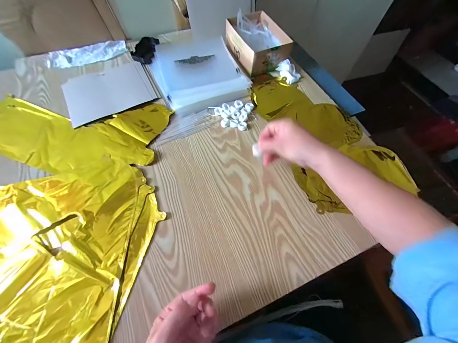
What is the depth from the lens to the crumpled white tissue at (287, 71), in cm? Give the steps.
Opposite edges: (280, 62), (298, 81)
True size parallel to the image plane ~ 7.4 cm
Size in the image = sqrt((298 - 280)**2 + (81 - 62)**2) = 26 px
Focal length ~ 200 px
Distance = focal length * true size / size in the image = 200 * 7.4 / 26 = 56.9 cm
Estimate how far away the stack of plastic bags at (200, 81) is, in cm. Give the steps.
Opposite edges: (157, 85), (235, 61)
True size parallel to the image plane ~ 23.0 cm
Size in the image = sqrt((235 - 157)**2 + (85 - 61)**2) = 82 px
Distance = focal length * true size / size in the image = 200 * 23.0 / 82 = 56.1 cm
